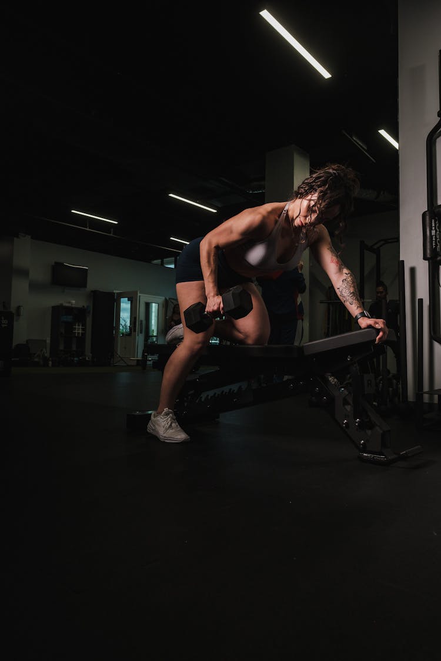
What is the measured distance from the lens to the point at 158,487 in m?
1.20

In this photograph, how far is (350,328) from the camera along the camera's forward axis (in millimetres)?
6637

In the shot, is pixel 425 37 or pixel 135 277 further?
pixel 135 277

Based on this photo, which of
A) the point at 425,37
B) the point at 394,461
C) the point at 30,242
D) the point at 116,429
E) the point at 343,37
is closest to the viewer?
the point at 394,461

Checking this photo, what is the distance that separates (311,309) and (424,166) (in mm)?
5450

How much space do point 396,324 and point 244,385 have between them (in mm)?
1674

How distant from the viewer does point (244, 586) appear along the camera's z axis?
677 millimetres

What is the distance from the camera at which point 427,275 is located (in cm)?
269

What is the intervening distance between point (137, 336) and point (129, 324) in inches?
20.4

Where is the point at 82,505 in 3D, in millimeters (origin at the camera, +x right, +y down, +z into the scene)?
(-344, 434, 1049)

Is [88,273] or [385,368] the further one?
[88,273]

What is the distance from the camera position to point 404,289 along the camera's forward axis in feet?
8.70

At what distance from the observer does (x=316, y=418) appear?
2.65m

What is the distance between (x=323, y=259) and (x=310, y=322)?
6.50 metres

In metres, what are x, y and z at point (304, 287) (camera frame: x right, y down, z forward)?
(0.68, -0.35, 3.43)

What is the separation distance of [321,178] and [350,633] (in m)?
1.36

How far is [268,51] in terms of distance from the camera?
375cm

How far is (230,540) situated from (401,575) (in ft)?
1.04

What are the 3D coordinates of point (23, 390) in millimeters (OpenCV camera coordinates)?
(-1828, 557, 3926)

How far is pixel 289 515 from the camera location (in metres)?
0.99

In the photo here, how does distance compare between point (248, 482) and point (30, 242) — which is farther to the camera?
point (30, 242)

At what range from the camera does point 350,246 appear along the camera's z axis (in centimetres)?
813

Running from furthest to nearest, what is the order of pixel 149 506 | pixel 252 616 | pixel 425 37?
pixel 425 37, pixel 149 506, pixel 252 616
